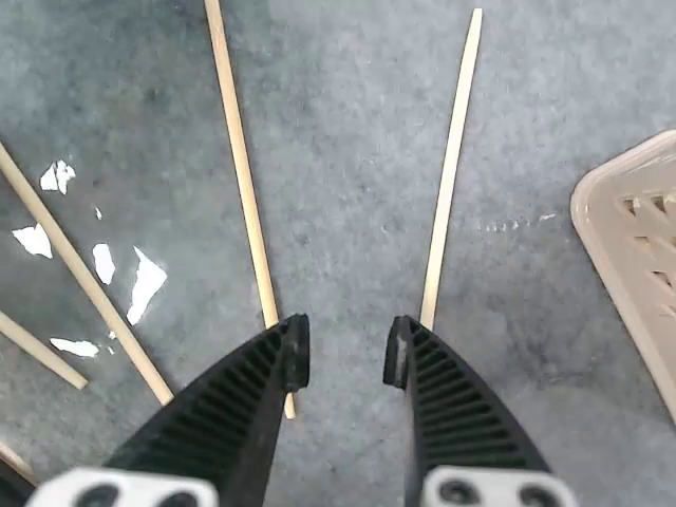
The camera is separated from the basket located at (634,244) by 19 centimetres.
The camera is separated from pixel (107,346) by 20 centimetres.
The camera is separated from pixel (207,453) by 8 centimetres.
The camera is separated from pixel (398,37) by 21 centimetres.
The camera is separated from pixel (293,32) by 21 centimetres.
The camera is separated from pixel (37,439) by 20 centimetres.
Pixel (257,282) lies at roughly 21 centimetres from the camera.
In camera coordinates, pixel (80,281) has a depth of 20 centimetres.
